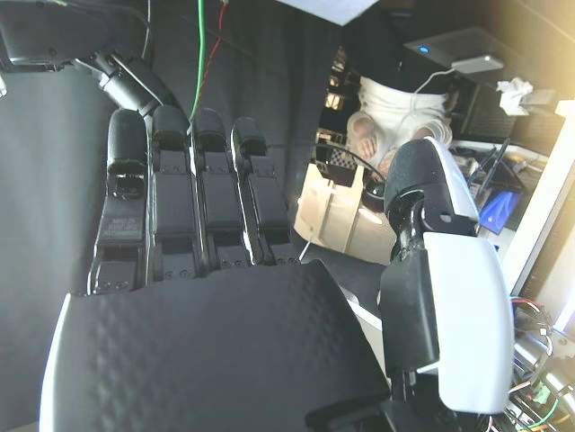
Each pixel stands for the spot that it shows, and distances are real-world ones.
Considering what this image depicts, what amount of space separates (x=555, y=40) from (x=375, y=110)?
30.59 inches

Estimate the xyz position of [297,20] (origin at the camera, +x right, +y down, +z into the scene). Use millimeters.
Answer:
(24, -609, 802)

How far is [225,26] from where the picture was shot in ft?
2.218

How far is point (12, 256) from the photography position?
545mm

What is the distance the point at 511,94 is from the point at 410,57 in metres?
0.397

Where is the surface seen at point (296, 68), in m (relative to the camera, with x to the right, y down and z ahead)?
(0.022, -0.498, 0.862)

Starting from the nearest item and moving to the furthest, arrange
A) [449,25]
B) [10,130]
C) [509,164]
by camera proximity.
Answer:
[10,130]
[449,25]
[509,164]

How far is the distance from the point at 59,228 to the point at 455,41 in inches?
40.63

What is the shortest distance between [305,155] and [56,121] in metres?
0.705

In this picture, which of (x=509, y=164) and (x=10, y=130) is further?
(x=509, y=164)

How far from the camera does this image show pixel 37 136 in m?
0.515

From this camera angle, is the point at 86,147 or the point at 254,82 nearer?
the point at 86,147

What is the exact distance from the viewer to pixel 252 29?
2.372 ft

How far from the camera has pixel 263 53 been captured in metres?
0.770

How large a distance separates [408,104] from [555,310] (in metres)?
1.157

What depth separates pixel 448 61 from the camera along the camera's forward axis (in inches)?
31.92

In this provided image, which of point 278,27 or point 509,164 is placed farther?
point 509,164

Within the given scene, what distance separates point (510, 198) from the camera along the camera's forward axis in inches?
57.07

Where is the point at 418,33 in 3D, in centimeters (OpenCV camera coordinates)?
(35.3, -54.6, 76.0)

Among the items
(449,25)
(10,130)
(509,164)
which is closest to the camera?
(10,130)

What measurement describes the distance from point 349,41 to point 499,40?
638mm

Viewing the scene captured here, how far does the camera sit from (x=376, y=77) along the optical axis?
3.968ft

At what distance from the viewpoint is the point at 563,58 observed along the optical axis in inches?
25.58
